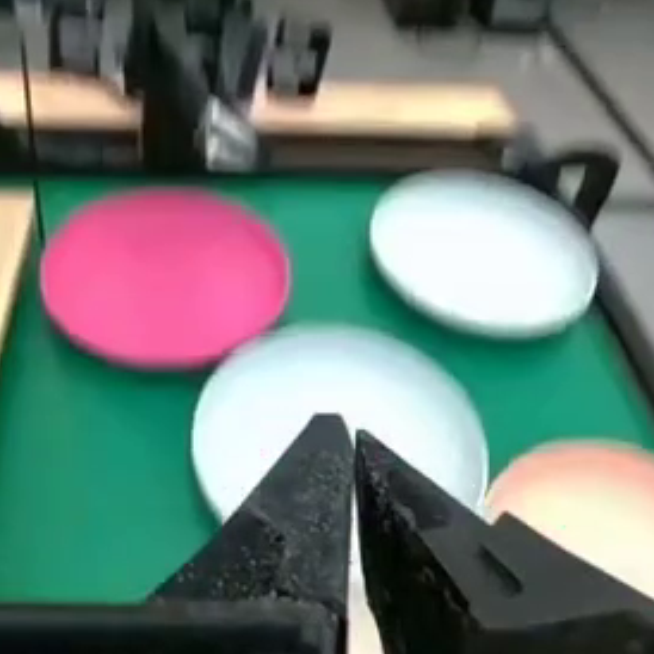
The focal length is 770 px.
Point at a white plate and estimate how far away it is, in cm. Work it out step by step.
Pixel: (485, 256)
Edges: (373, 254), (595, 254)
Span in the image = 595 - 373 = 222 px
True span ≈ 19.1 cm
Depth = focal length · true span / span in the image = 770 · 19.1 / 222 = 66.2 cm
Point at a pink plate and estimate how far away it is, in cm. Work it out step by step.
Pixel: (168, 273)
Edges: (41, 279), (287, 279)
Span in the image = 287 - 41 = 246 px
True span ≈ 18.8 cm
Depth = focal length · true span / span in the image = 770 · 18.8 / 246 = 58.8 cm
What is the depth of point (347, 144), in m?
0.765
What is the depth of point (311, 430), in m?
0.099
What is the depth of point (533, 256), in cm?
66.6
